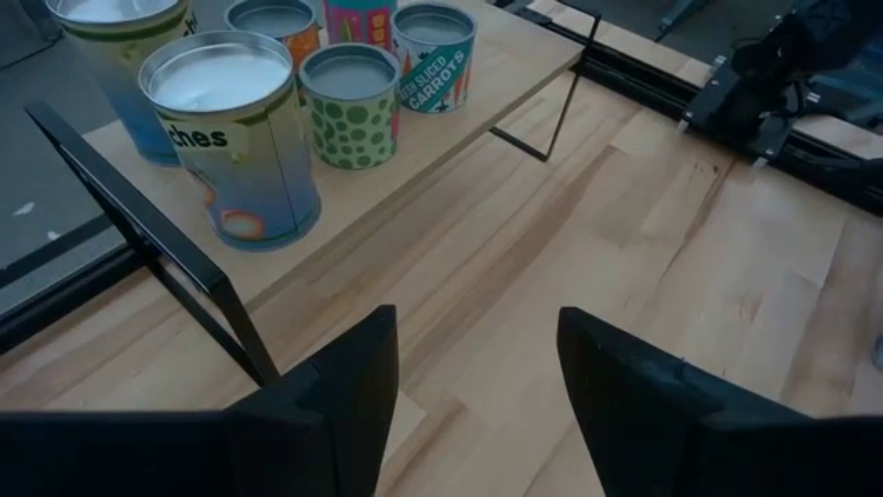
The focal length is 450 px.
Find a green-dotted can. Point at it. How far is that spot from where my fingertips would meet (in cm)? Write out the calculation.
Where the fingertips would meet: at (485, 331), depth ≈ 11.0 cm
Green-dotted can: at (351, 73), depth ≈ 28.6 cm
Ahead = object depth − fingertip depth = 28.6 − 11.0 = 17.6 cm
Right of the fingertips ≈ -7.0 cm
Down from the fingertips ≈ -13.4 cm
Straight-line distance = √(ahead² + right² + down²) = √(17.6² + (-7.0)² + (-13.4)²) = 23.2 cm
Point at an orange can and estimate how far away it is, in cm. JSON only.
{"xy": [280, 20], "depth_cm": 32.1}
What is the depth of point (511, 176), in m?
0.537
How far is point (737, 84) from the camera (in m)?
0.568
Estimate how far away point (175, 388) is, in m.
0.359
